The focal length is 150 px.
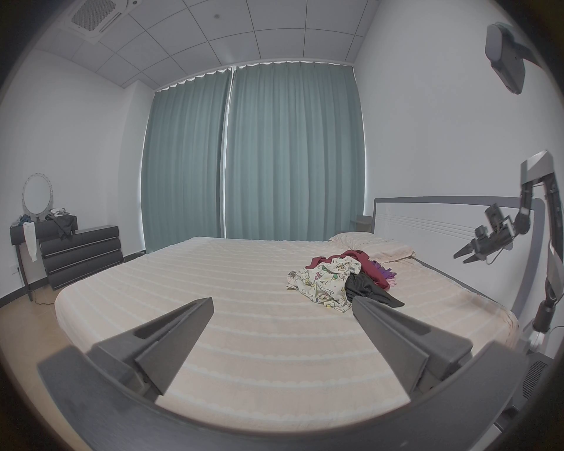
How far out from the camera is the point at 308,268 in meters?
0.79

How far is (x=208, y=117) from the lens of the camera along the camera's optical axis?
1.72 m

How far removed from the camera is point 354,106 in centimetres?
157.7

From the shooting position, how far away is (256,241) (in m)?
1.53

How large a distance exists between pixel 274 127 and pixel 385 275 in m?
1.91

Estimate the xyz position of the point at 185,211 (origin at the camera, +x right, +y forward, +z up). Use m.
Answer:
(-1.356, 1.926, 0.192)

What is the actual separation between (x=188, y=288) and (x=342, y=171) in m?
1.91

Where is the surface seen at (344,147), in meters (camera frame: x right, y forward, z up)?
(0.786, 1.699, 0.973)

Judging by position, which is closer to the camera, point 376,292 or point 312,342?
point 312,342

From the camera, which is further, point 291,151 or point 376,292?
point 291,151

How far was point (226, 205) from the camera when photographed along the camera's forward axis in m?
1.88

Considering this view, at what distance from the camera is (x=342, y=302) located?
50.1 cm

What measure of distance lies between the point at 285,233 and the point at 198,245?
1001mm

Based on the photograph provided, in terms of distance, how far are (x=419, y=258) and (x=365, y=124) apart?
5.470 feet

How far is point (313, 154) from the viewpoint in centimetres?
172.7

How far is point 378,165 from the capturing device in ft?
4.54

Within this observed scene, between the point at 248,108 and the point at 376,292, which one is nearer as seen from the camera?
the point at 376,292

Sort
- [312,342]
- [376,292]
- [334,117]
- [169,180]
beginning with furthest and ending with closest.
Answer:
[169,180] → [334,117] → [376,292] → [312,342]

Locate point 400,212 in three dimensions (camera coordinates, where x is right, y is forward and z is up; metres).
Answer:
(0.954, 1.021, 0.100)

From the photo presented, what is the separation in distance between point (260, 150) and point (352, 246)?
1.50 meters

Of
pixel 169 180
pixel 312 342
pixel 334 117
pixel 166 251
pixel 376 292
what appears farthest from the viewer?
pixel 169 180

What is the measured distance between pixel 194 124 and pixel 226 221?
4.930 feet

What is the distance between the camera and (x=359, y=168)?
171.4 cm
